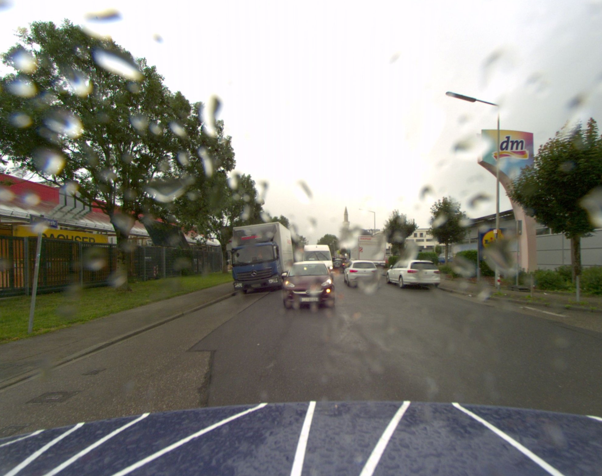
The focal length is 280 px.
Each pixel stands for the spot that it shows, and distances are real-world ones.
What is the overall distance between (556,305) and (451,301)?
9.44ft

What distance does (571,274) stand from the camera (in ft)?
39.6

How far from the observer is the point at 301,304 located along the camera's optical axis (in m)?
8.32

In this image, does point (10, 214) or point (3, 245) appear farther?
point (10, 214)

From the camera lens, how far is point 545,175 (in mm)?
10982

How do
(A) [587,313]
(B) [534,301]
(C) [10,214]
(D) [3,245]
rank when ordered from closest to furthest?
(A) [587,313] < (B) [534,301] < (D) [3,245] < (C) [10,214]

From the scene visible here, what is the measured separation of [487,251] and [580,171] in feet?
18.8

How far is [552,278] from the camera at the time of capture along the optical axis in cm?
1037

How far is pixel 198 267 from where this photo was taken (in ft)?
90.6

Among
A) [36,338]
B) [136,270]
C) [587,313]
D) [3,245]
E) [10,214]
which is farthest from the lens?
[10,214]

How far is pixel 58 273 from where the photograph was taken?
46.2 ft

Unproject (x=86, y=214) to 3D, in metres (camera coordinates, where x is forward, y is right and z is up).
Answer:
(31.37, -22.98, 2.33)

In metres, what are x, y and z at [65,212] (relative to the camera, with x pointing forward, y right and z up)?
(28.16, -22.58, 2.32)

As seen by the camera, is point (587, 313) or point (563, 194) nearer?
point (587, 313)

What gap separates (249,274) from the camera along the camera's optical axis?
13.5 m

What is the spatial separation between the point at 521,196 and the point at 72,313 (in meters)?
17.9

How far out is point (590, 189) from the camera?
1037 centimetres

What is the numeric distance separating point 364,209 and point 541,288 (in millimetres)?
31506

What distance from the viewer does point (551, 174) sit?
1079 centimetres

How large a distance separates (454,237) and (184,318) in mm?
21342

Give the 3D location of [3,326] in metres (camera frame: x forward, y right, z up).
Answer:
(7.03, -7.32, -2.21)

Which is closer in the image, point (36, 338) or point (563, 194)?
point (36, 338)

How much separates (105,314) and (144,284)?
9.55 m
